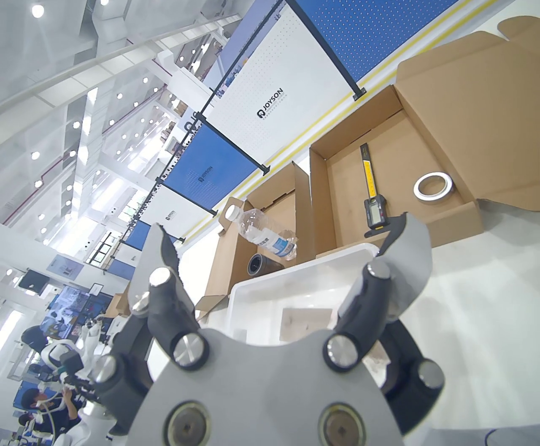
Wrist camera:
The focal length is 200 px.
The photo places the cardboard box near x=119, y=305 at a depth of eighty-five inches.
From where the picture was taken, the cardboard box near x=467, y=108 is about ten inches away.
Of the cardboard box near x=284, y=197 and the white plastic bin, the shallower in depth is the white plastic bin.
